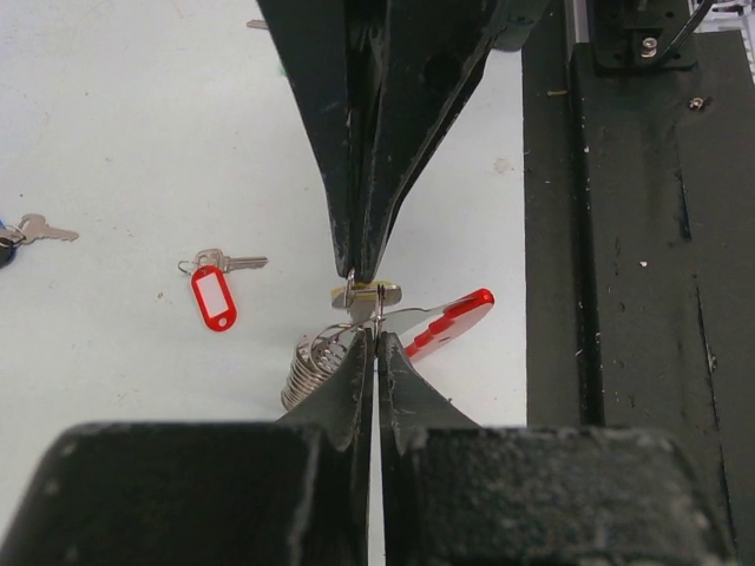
Prompt: Is the red-tagged key at (x=208, y=282) more than 4 cm wide from edge to edge?
Response: no

Prompt: Along the camera's axes, how far is it from the red-tagged key at (x=208, y=282) to the silver key at (x=214, y=256) in each of left/right, up/down and forward/back? Round it.
Response: right by 0 cm, then up by 2 cm, then forward by 1 cm

